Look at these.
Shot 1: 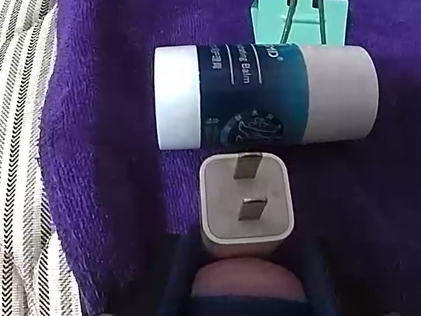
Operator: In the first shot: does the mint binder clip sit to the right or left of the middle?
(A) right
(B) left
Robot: (A)
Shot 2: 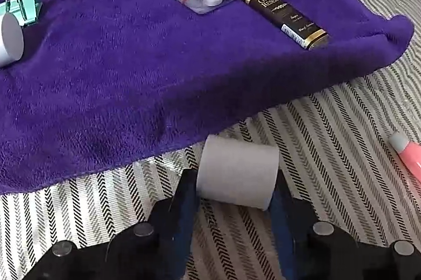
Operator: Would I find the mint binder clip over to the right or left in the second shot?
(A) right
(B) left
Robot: (B)
